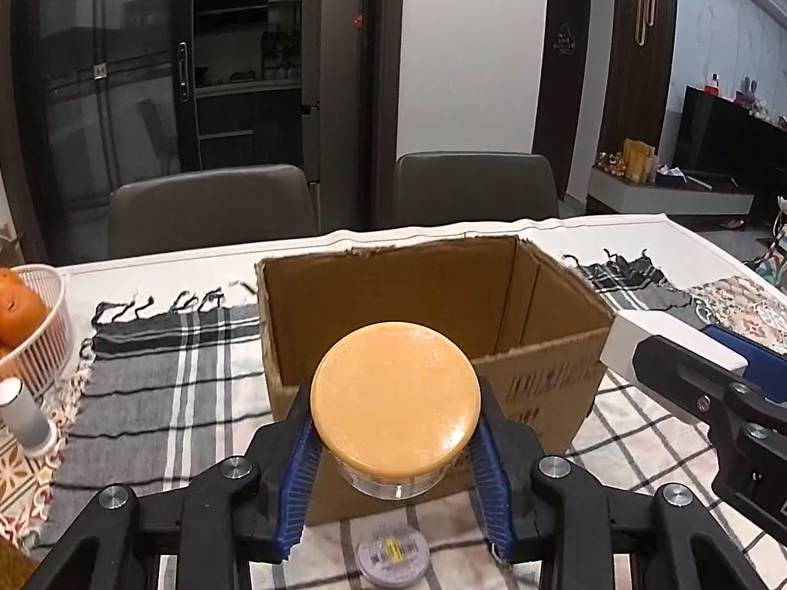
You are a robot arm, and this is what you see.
**For my lab report, what is the width of the orange lid near (x=396, y=402)?**
3.9cm.

**depth from camera for the orange lid near (x=396, y=402)**
9.3cm.

**Let me know the depth of the cardboard box near (x=530, y=324).**
37.5cm.

